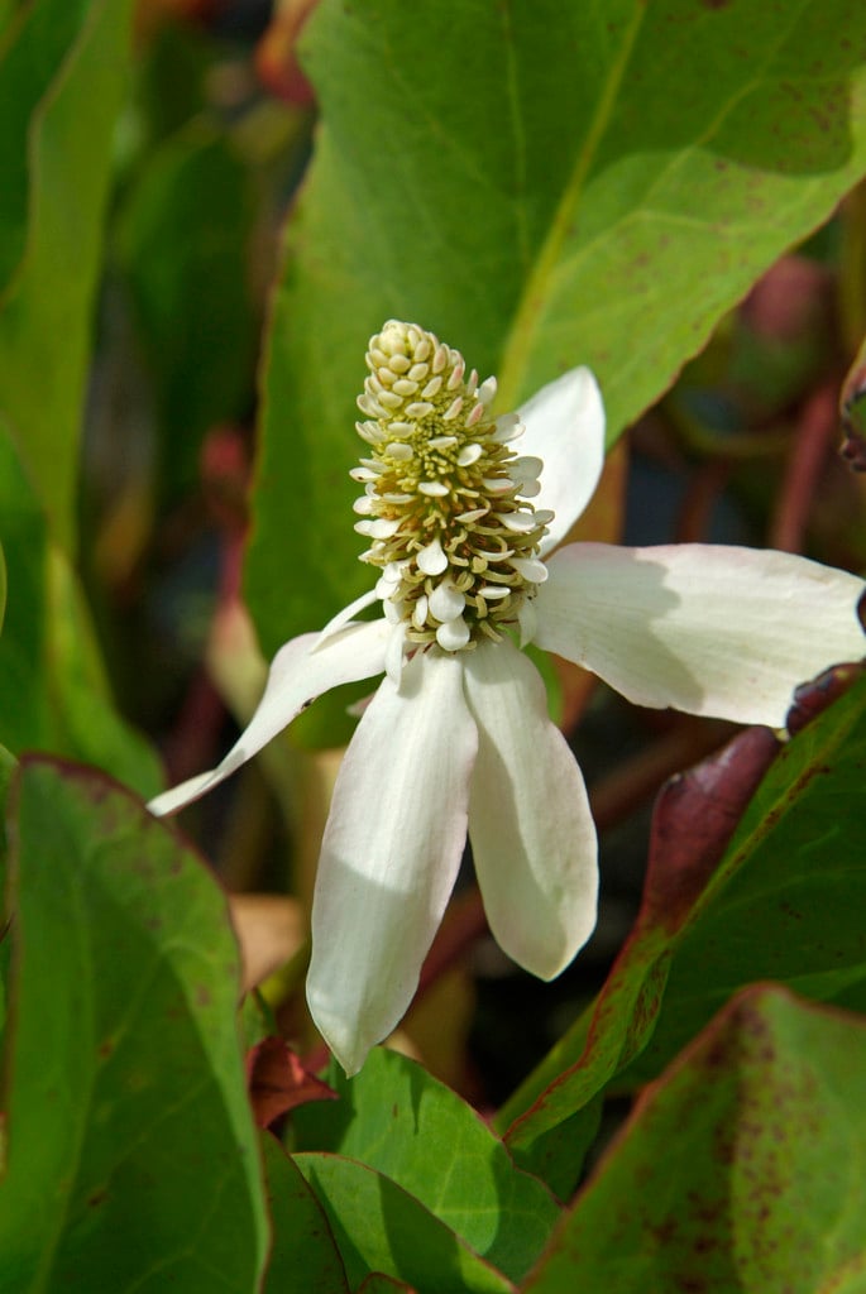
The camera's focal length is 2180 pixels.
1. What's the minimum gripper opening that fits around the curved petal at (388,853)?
Close to 0.9 cm.
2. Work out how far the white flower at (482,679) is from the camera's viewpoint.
Roughly 16.0 cm from the viewpoint.
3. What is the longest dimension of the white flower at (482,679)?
I make the white flower at (482,679) about 5.2 cm.
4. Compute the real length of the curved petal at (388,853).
Probably 3.0 cm.
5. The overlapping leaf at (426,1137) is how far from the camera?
15.3 cm, roughly.
